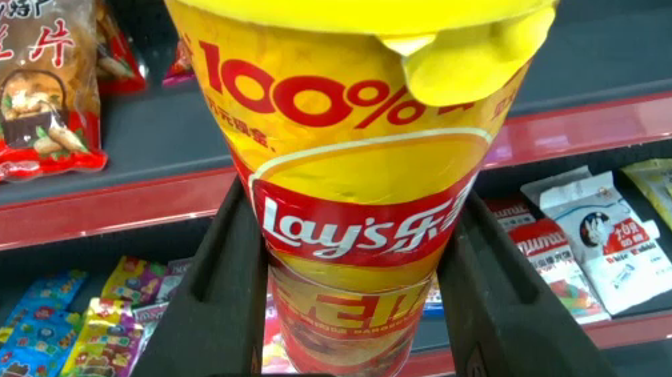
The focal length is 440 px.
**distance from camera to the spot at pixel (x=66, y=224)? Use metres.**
0.379

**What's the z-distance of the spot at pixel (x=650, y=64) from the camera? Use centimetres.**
39.6

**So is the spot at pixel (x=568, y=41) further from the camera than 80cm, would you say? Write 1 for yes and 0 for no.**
0

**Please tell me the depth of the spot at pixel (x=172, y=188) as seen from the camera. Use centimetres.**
36.7

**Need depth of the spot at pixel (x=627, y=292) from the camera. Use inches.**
26.8

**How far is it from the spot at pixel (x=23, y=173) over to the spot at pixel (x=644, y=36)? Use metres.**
0.612

